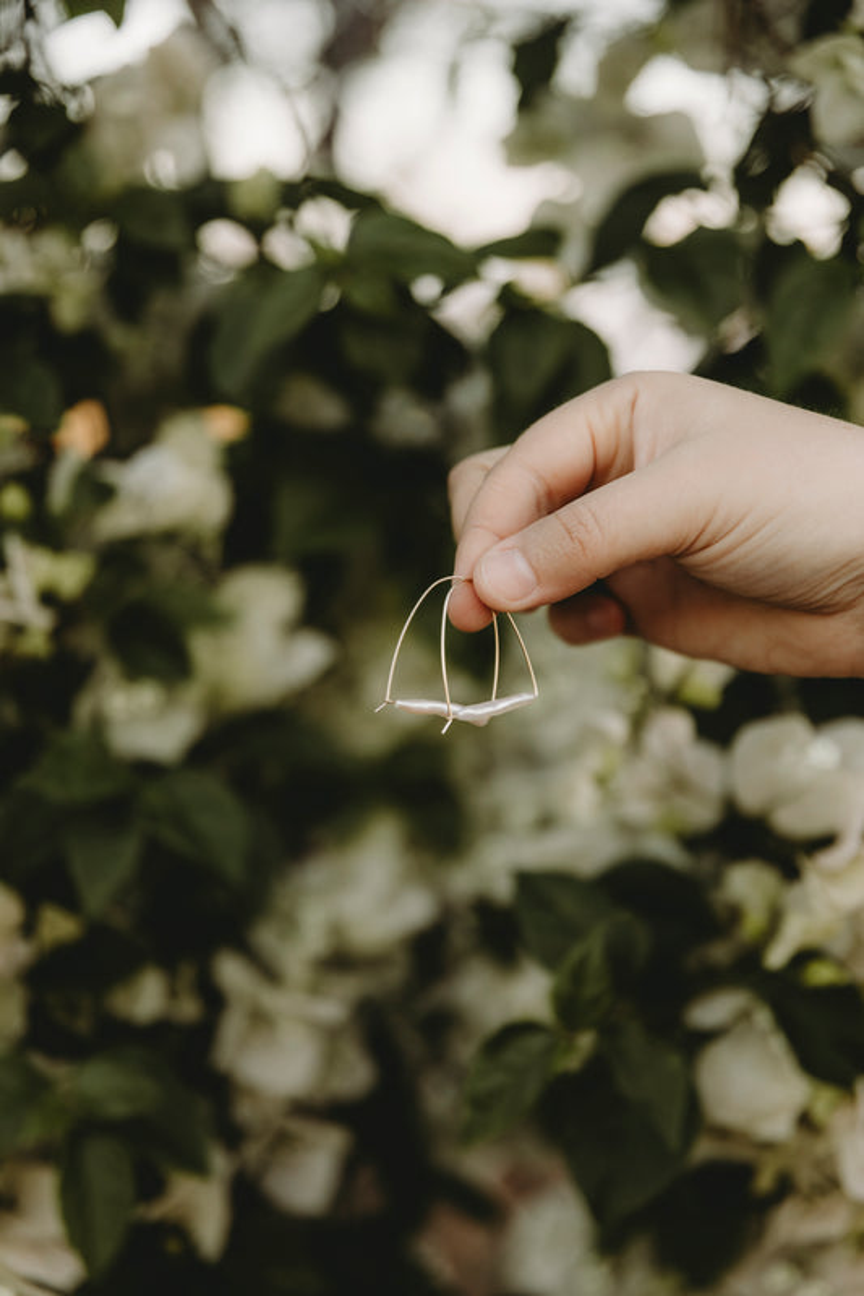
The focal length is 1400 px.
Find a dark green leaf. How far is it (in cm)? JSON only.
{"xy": [608, 1142], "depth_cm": 45.2}
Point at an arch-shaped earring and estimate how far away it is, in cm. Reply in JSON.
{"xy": [448, 703], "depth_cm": 37.9}
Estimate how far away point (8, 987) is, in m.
0.49
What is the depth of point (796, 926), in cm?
45.1
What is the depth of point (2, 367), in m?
0.51
